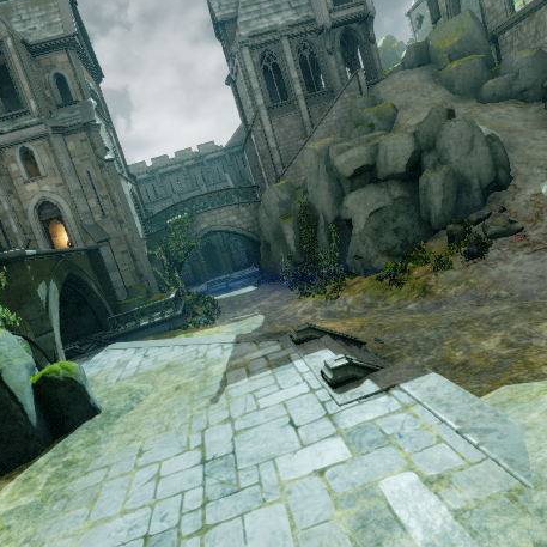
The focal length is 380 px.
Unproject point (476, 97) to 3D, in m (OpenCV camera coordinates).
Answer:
(12.51, -10.83, 24.30)

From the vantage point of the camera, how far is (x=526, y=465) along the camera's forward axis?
4316mm

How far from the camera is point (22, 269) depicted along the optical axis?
511 inches

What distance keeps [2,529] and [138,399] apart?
397 cm

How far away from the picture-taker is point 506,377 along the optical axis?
709 cm

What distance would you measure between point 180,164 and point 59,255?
33689 millimetres

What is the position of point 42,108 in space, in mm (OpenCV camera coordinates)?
(-13877, -9894, 22648)

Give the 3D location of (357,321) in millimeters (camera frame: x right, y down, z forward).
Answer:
(3066, 1773, 14204)

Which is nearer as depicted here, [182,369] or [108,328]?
[182,369]

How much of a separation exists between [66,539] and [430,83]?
30084mm

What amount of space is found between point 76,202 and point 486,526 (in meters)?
25.0

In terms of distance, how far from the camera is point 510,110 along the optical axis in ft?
72.5

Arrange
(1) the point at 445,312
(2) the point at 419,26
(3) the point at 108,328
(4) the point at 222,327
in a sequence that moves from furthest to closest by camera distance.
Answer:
(2) the point at 419,26, (3) the point at 108,328, (4) the point at 222,327, (1) the point at 445,312

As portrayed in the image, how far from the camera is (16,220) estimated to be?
22591mm

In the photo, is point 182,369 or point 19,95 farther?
point 19,95

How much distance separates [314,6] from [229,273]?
27.6 m

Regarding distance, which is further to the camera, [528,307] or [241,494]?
[528,307]

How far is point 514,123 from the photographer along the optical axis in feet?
68.1

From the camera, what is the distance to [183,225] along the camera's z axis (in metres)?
28.1

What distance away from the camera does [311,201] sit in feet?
81.5

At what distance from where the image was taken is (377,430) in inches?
226

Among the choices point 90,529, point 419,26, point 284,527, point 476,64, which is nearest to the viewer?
point 284,527

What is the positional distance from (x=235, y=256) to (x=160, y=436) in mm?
46713
